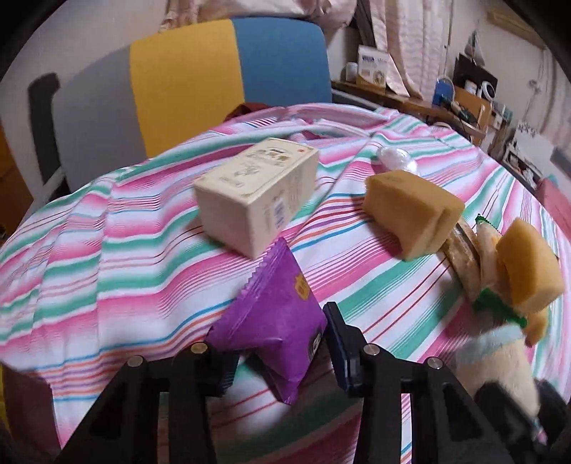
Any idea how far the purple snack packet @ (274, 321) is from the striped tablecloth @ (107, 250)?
0.173 m
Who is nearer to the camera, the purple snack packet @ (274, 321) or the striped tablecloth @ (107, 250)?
The purple snack packet
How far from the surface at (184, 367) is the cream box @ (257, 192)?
0.099 m
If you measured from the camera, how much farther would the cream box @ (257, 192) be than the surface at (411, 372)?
0.061 m
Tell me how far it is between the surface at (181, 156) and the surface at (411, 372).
0.304 m
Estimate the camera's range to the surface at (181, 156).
0.242 m
